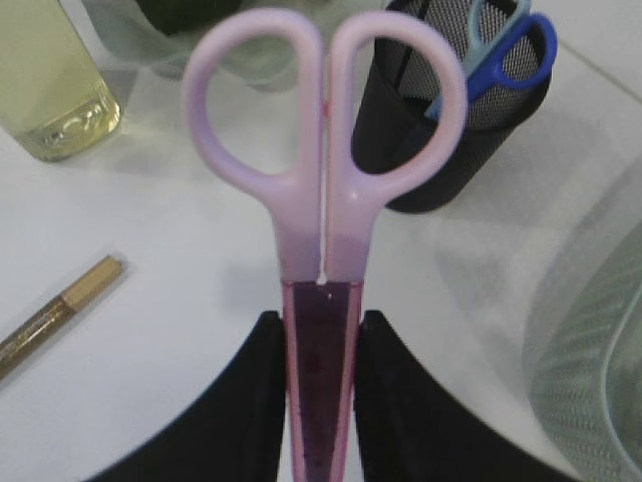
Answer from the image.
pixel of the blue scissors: 502,55
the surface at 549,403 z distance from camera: 0.243 metres
